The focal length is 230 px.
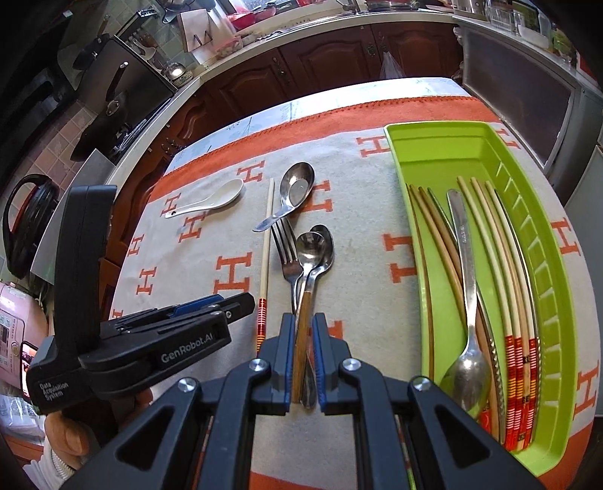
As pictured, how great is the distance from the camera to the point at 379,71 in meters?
0.650

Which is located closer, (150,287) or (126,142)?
(150,287)

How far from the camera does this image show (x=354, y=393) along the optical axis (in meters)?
0.069

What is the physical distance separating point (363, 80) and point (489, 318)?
966 mm

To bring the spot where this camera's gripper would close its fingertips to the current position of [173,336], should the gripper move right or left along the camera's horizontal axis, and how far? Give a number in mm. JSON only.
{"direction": "left", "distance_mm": 61}

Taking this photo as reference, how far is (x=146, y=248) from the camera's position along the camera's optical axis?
1.082 feet

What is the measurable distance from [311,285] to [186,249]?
0.619 feet

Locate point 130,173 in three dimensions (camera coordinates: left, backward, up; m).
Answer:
(0.432, -0.428, 0.218)

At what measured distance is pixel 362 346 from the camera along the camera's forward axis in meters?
0.155

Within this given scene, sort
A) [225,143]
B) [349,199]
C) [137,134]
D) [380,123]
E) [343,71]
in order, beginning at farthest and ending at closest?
[343,71] > [137,134] > [225,143] > [380,123] > [349,199]

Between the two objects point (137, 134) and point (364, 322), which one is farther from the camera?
point (137, 134)

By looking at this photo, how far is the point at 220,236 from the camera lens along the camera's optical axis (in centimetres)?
26.2

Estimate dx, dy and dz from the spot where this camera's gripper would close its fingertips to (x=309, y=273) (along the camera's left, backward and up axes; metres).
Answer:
(-0.005, -0.062, 0.026)

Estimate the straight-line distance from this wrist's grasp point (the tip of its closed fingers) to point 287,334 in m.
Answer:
0.030

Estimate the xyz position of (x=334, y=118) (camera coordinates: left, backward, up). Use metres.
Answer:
(-0.047, -0.292, 0.209)

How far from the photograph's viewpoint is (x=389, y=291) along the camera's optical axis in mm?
165

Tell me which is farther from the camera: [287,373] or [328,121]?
[328,121]

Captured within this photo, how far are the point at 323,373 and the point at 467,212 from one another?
0.183 m

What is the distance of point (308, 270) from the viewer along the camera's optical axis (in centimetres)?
19.2

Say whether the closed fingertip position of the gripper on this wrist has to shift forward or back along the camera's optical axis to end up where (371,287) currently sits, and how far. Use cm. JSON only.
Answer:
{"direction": "forward", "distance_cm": 4.3}

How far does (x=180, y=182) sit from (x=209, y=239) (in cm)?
20.6

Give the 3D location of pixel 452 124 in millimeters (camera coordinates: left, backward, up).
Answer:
(-147, -161, 132)

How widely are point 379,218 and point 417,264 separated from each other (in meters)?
0.085

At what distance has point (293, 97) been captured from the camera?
31.15 inches

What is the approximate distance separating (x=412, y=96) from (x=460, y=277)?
12.16 inches

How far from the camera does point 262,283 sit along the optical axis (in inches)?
8.22

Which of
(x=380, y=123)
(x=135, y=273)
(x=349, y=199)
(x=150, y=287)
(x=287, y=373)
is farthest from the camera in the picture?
(x=135, y=273)
